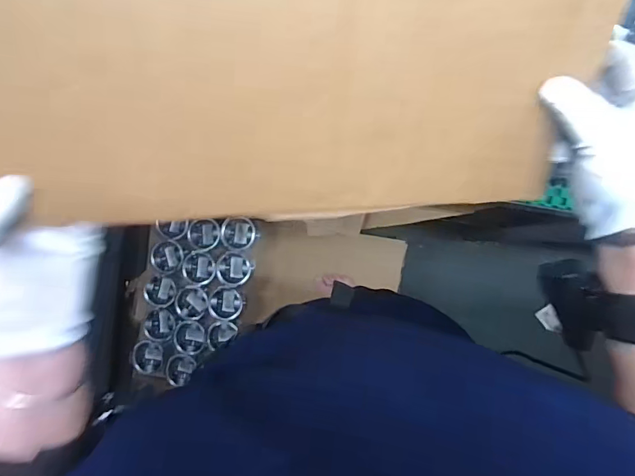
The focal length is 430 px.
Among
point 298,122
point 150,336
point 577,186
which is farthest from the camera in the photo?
point 150,336

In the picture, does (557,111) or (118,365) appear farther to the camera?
(118,365)

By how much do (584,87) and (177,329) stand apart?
1.276 meters

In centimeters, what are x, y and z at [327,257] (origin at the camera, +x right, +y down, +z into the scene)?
(2.6, 6.5, 140.2)

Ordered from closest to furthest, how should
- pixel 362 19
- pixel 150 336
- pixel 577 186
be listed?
pixel 362 19
pixel 577 186
pixel 150 336

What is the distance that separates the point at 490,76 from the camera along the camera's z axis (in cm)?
30.4

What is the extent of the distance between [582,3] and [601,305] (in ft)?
0.703

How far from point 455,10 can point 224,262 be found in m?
1.158

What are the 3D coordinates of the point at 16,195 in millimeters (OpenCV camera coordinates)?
(-192, -27, 257)

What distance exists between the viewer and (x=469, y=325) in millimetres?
976

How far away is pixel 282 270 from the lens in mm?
1408

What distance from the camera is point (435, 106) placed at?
1.013ft

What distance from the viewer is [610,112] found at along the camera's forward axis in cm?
30.4

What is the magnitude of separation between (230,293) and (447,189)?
1.143 meters

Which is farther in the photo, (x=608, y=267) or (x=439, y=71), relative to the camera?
(x=608, y=267)

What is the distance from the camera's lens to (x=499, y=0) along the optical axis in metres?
0.278

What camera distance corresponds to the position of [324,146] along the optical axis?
313 mm

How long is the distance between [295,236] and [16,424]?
1128 mm

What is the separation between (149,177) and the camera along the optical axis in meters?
0.292

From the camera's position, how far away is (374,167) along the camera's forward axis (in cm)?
32.5

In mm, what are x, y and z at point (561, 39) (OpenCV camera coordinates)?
(158, -130, 299)

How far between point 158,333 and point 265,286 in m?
0.376

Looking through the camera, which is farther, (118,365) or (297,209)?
(118,365)
